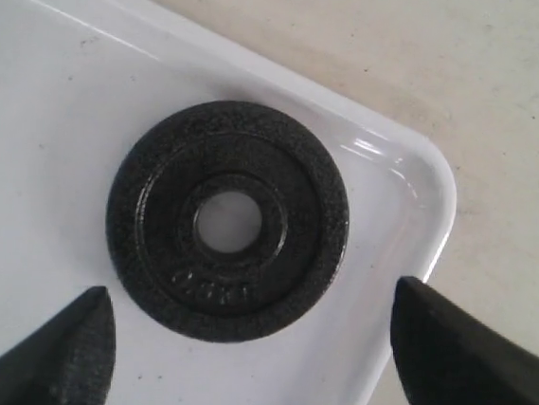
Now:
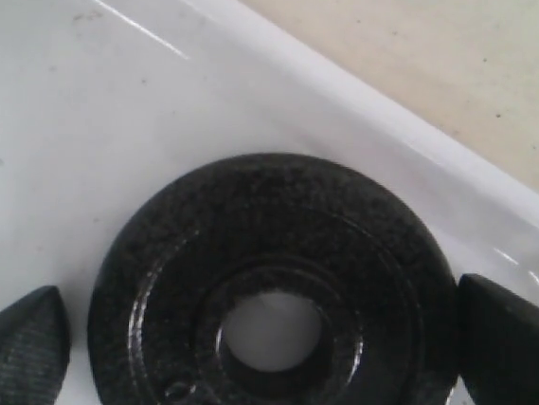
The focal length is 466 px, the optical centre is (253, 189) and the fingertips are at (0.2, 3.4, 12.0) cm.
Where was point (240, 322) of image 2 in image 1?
[206, 221]
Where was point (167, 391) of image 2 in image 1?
[173, 278]
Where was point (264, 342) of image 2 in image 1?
[224, 233]
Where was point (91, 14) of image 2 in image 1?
[92, 39]
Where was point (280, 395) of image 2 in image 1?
[244, 257]
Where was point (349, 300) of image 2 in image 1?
[275, 191]
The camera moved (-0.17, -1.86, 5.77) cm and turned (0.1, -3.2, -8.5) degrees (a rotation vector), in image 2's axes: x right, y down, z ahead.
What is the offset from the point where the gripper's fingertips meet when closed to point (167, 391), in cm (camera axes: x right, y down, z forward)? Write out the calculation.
Match in image 1: (173, 278)
Lens distortion: small
Without the rotation = (173, 278) rotated by (-0.1, 3.2, 8.5) degrees = (187, 267)
Parallax in y = 267 - 391 = -124 px
Pixels from centre = 267 - 189 = 78 px
Depth = (focal length × move down - pixels from centre × move ahead) / parallax = (466 × (-1.86) - 78 × 5.77) / (-124) = (-866.76 - 450.06) / (-124) = -1316.82 / (-124) = 10.6 cm
Right of the camera = (x - centre x) × depth / focal length = (167 - 253) × 10.6 / 466 = -2.0 cm
Down from the camera = (y - centre y) × depth / focal length = (391 - 189) × 10.6 / 466 = 4.6 cm
From the fingertips = (right, down, depth) - fingertips = (-2.0, 4.6, 10.6) - (0.2, 3.4, 12.0) = (-2.2, 1.2, -1.4) cm
Between the fingers? maybe
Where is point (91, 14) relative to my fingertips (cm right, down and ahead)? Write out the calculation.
Match in image 1: (92, 39)
Lens distortion: small
Without the rotation = (92, 39) rotated by (-0.1, 3.2, 8.5) degrees = (144, 22)
Parallax in x = 144 - 91 = 53 px
Pixels from centre = 144 - 253 = -109 px
Depth = (focal length × move right - pixels from centre × move ahead) / parallax = (466 × (-0.17) - (-109) × 5.77) / 53 = (-79.22 - (-628.93)) / 53 = 549.71 / 53 = 10.4 cm
Right of the camera = (x - centre x) × depth / focal length = (91 - 253) × 10.4 / 466 = -3.6 cm
Down from the camera = (y - centre y) × depth / focal length = (14 - 189) × 10.4 / 466 = -3.9 cm
From the fingertips = (right, down, depth) - fingertips = (-3.6, -3.9, 10.4) - (0.2, 3.4, 12.0) = (-3.8, -7.3, -1.6) cm
Between the fingers? no
